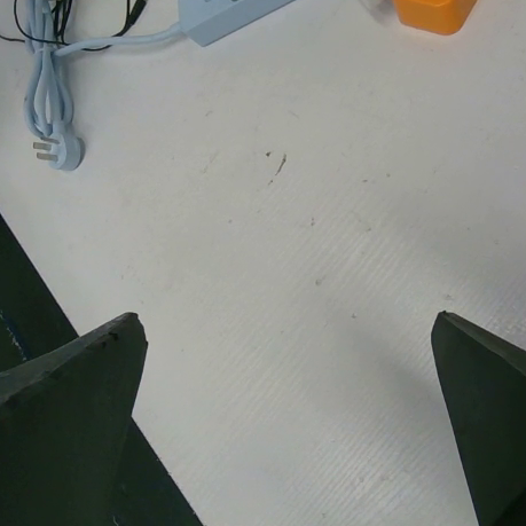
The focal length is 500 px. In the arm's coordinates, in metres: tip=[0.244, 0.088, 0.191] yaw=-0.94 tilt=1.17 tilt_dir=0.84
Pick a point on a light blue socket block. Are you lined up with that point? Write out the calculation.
Light blue socket block: at (213, 14)
Spot straight below the gripper: (420, 352)
Gap right in the image ≈ -0.143 m
Gap up in the image ≈ 0.275 m
Image right, in the arm's axes = (cos(yaw), sin(yaw)) = (cos(-0.94), sin(-0.94)) = (0.590, -0.808)
Image up, in the arm's axes = (-sin(yaw), cos(yaw)) = (0.808, 0.590)
Move = gap right × image right + gap up × image up = -0.143 × (0.590, -0.808) + 0.275 × (0.808, 0.590) = (0.138, 0.278) m
Goal = tip + move = (0.244, 0.088) + (0.138, 0.278) = (0.382, 0.366) m
Length of the move = √(0.138² + 0.278²) = 0.310 m
Lined up (within 0.02 m)? 0.310 ≥ 0.02, so no
